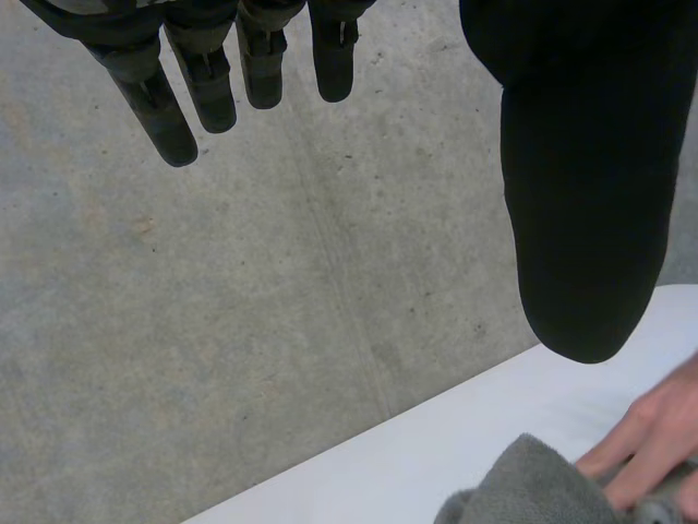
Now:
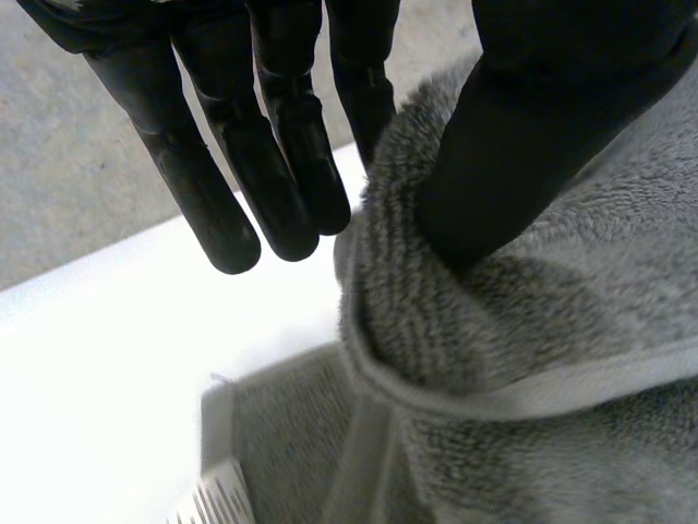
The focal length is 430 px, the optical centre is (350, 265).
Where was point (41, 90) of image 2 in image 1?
[208, 357]
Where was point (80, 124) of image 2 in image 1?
[232, 383]
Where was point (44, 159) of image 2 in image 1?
[199, 415]
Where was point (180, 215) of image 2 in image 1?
[305, 461]
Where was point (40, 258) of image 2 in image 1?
[179, 507]
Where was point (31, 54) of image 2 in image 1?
[206, 330]
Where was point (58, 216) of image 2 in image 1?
[201, 466]
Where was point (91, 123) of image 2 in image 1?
[241, 382]
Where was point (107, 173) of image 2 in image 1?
[247, 423]
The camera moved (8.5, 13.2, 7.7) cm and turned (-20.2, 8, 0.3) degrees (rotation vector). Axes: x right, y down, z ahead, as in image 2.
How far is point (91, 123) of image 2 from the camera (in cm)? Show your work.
In image 1: (241, 382)
Lens distortion: small
Corrected for the turn = (241, 382) rotated by (20.2, -8, -0.3) degrees = (179, 230)
Disparity in y = 230 - 123 = 107 px
Pixels from centre = 230 - 265 = -35 px
Depth = (focal length * move down - pixels from centre * move ahead) / disparity = (430 * 13.2 - (-35) * 7.7) / 107 = (5676 - (-269.5)) / 107 = 5945.5 / 107 = 55.6 cm
